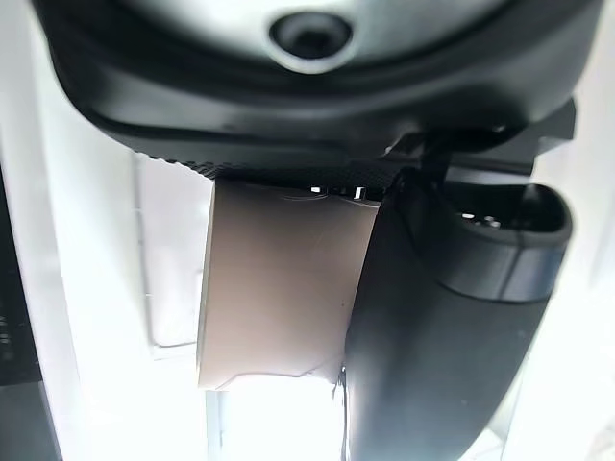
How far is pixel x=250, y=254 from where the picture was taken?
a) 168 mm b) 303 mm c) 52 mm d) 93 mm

d

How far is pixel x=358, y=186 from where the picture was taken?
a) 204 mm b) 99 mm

b

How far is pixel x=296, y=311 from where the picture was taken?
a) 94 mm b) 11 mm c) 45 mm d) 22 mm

a

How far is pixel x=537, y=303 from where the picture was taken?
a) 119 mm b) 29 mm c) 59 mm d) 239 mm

c

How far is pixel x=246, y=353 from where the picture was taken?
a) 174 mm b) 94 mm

b

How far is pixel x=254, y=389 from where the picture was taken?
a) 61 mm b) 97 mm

b

